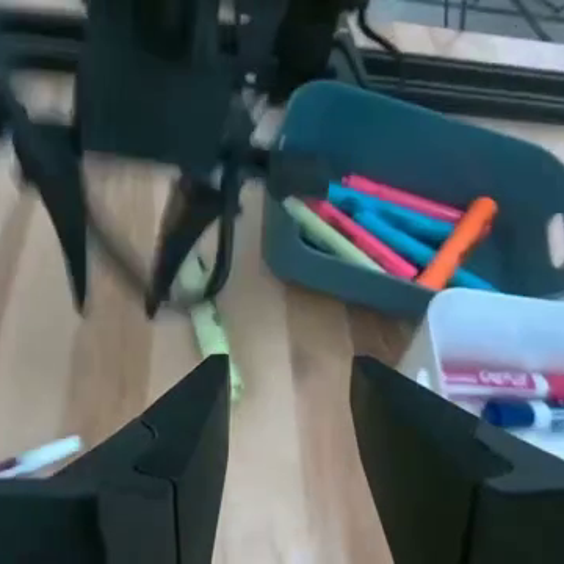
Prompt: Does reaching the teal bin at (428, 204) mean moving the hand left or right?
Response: Right.

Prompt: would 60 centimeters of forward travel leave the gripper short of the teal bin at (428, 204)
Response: Nope.

